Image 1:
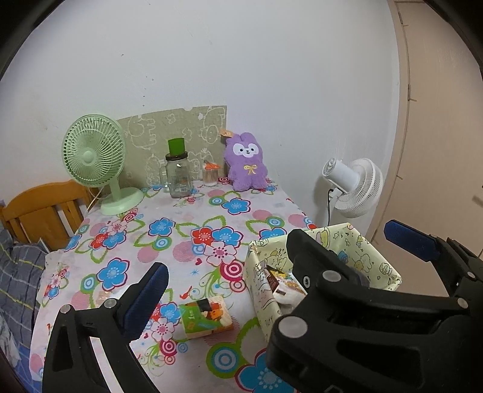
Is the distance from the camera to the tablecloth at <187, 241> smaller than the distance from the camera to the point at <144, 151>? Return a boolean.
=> true
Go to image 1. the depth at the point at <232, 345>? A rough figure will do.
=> 8 inches or so.
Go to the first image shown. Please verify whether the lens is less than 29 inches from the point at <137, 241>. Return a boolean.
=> true
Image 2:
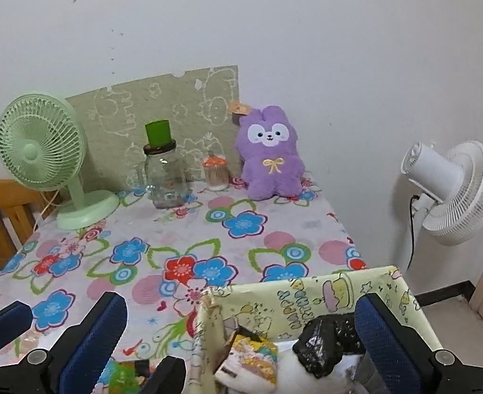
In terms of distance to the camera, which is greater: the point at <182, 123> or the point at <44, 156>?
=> I think the point at <182, 123>.
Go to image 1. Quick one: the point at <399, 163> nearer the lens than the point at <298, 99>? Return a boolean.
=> false
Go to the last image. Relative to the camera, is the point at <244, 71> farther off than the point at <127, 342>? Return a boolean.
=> true
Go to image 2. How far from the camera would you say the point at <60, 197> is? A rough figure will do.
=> About 29 inches.
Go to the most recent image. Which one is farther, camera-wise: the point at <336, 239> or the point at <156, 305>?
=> Probably the point at <336, 239>.
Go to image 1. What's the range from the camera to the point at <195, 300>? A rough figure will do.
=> Estimated at 11 inches.
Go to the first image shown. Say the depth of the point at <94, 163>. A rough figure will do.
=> It's 14 inches away.
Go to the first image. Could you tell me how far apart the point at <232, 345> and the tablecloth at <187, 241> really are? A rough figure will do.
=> 10 inches
